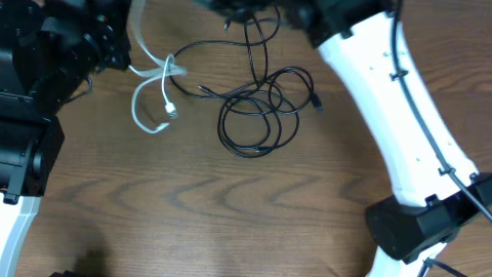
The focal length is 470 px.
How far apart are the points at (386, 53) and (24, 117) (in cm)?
34.3
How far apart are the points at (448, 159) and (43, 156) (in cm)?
36.8
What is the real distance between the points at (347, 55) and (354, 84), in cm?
3.6
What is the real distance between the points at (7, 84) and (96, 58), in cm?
12.3
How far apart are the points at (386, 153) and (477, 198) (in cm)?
9.6
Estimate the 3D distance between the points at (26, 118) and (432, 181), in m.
0.378
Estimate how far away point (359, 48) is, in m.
0.431
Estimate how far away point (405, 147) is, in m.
0.430
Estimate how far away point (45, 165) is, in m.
0.430
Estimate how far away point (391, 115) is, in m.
0.431
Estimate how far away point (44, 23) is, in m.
0.402
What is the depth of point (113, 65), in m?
0.526
